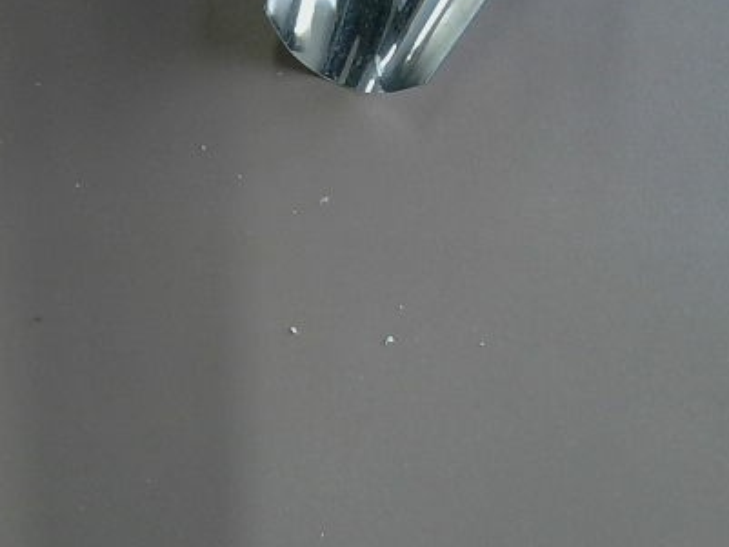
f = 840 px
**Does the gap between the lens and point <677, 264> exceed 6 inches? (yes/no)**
Yes.

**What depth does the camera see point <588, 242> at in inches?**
The depth is 13.5 inches.

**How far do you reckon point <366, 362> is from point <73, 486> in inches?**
roughly 5.3 inches

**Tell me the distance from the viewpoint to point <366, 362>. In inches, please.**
Somewhere near 13.7 inches.

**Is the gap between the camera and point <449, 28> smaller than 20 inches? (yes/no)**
Yes.

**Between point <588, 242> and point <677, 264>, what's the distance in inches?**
roughly 1.5 inches

